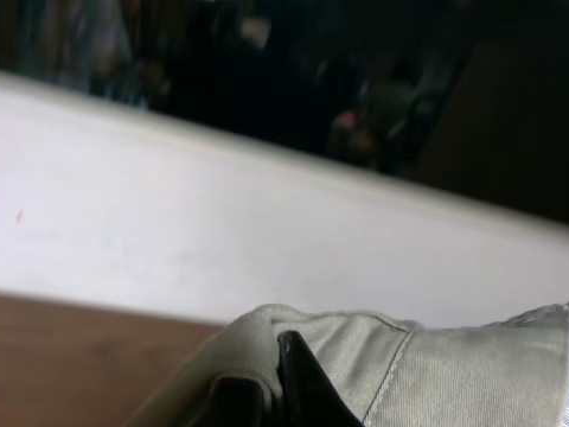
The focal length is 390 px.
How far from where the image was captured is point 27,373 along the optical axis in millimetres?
569

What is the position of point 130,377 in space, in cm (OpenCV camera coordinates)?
(-25.2, 26.9, 62.1)

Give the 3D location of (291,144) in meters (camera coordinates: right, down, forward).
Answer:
(0.011, -0.125, 0.695)

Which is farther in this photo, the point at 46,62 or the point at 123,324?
the point at 123,324

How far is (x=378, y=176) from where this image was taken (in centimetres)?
73.1

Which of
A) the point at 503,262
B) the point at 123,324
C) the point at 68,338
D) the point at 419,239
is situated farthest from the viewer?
the point at 503,262

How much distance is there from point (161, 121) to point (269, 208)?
0.766 feet

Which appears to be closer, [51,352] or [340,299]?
[51,352]

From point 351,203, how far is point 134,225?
39.1 cm

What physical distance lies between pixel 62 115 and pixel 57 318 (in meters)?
0.357

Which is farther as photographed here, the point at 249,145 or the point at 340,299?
the point at 340,299

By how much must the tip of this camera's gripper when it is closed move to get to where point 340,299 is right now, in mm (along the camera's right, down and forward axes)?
(124, 151, 736)

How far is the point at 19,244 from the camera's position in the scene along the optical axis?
25.35 inches

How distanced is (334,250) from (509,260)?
0.411 metres

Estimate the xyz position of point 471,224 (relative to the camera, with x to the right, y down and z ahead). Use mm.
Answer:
(381, 23, 794)

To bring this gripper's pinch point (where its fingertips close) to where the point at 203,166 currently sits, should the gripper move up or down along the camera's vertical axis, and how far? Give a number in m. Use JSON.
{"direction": "up", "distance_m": 0.111}

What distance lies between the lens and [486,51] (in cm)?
68.4

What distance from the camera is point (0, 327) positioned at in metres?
0.616

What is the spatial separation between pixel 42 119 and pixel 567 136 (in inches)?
38.02

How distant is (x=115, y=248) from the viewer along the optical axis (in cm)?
67.8

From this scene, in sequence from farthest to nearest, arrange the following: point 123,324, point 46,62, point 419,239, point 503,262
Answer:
point 503,262, point 419,239, point 123,324, point 46,62

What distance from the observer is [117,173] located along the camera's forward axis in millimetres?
615

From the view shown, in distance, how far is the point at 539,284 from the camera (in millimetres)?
918

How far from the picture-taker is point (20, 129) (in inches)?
21.96

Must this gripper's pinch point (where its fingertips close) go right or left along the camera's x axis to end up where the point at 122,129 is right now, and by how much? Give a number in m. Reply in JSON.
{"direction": "left", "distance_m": 0.245}

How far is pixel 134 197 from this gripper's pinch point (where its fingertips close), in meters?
0.600

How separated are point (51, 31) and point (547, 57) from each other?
2.745 feet
